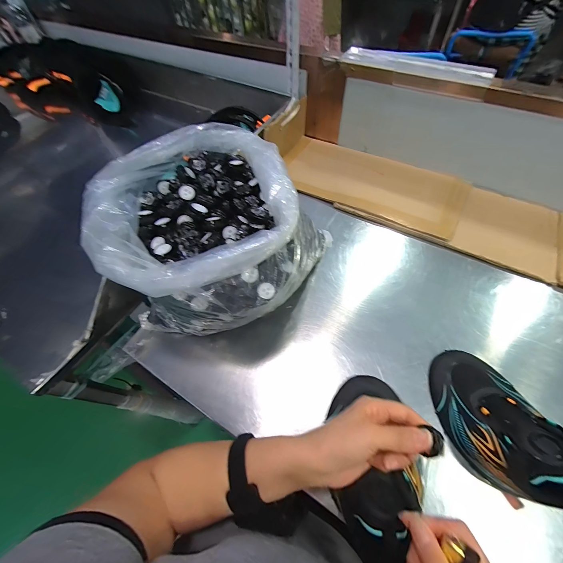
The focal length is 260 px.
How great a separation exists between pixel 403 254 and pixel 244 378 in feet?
1.260

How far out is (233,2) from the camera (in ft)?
6.338

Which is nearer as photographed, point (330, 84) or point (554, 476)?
point (554, 476)

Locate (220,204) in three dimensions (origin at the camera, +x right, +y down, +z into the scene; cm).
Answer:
(-8.9, -11.1, 37.8)

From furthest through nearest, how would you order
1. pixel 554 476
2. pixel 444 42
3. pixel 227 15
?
pixel 227 15
pixel 444 42
pixel 554 476

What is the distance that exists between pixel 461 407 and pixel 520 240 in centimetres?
37.8

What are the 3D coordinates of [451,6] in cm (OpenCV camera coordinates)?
(100.4, -162.8, 154.9)

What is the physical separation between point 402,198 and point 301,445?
0.555 m

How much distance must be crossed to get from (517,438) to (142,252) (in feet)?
1.602

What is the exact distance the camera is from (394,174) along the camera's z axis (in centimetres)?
64.1

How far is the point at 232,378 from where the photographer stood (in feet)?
1.412

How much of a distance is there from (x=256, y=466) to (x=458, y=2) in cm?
243.1

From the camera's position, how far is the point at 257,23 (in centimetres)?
204.4

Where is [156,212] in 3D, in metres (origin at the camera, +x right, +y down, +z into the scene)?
(-0.176, -0.097, 0.369)

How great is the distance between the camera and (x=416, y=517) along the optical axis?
0.744 feet

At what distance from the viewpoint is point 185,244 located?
0.319 metres

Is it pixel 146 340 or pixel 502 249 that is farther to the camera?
pixel 502 249

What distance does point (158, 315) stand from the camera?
0.451 m

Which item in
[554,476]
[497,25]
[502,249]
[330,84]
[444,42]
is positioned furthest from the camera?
[444,42]

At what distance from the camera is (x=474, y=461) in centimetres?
33.1

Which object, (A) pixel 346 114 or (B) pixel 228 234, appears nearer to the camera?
(B) pixel 228 234

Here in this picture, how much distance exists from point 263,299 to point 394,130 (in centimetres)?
63.0

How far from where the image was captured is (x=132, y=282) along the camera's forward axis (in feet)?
0.915
